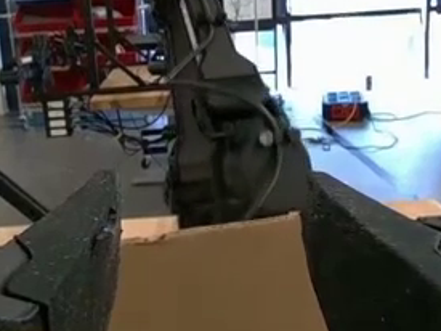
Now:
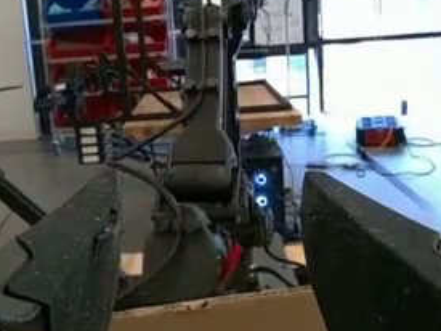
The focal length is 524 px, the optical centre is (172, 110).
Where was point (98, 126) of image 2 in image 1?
[66, 99]
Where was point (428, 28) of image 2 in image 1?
[394, 5]
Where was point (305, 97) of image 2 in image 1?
[273, 72]
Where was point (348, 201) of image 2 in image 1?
on the gripper
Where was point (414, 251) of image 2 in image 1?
on the gripper
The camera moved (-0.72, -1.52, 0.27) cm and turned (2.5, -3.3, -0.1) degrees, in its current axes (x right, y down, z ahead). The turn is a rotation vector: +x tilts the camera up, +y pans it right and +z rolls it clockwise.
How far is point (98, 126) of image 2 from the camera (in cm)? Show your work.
Match in image 1: (66, 99)
Lens distortion: small
Without the rotation = (66, 99) rotated by (-2.5, 3.3, 0.1) degrees = (97, 122)
Shift in y = 122 - 126 = -4 px, too small to triangulate
Depth ≈ 262.9 cm
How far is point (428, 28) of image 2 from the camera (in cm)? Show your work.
Match in image 1: (394, 5)
Lens distortion: small
Without the rotation = (394, 5) rotated by (-2.5, 3.3, 0.1) degrees = (429, 27)
Shift in x = 429 - 428 = 1 px, too small to triangulate
Depth ≈ 453.8 cm
